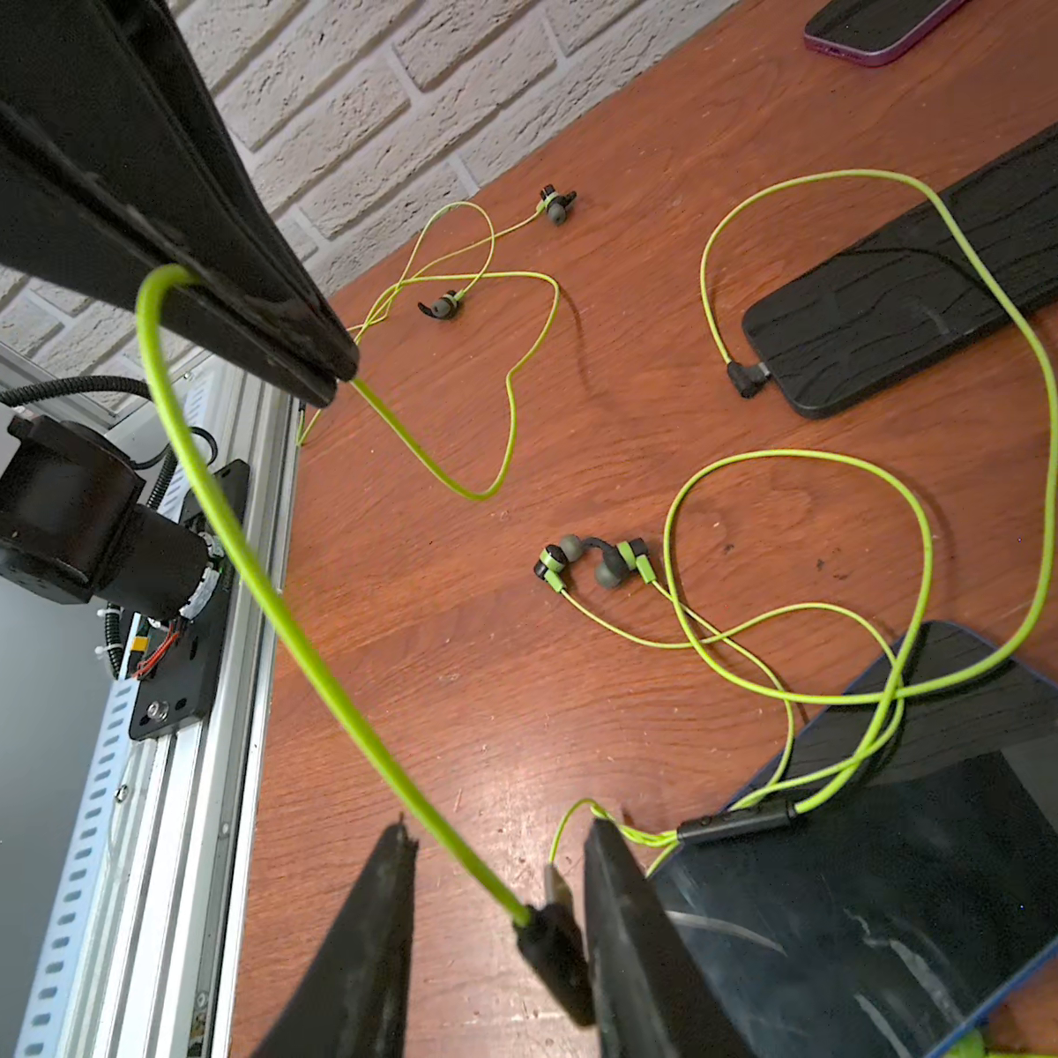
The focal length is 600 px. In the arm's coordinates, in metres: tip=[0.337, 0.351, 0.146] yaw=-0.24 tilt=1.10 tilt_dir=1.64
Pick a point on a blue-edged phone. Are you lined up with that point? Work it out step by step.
Blue-edged phone: at (965, 871)
Spot straight below the gripper: (505, 858)
Error right in the image ≈ 0.068 m
Error up in the image ≈ 0.003 m
Image right, in the arm's axes = (cos(yaw), sin(yaw)) = (cos(-0.24), sin(-0.24)) = (0.971, -0.238)
Image up, in the arm's axes = (-sin(yaw), cos(yaw)) = (0.238, 0.971)
Move = error right · image right + error up · image up = 0.068 · (0.971, -0.238) + 0.003 · (0.238, 0.971) = (0.067, -0.013) m
New position = tip + move = (0.337, 0.351) + (0.067, -0.013) = (0.404, 0.338) m
Distance to move = √(0.067² + (-0.013)²) = 0.068 m
Lined up (within 0.02 m)? 0.068 ≥ 0.02, so no
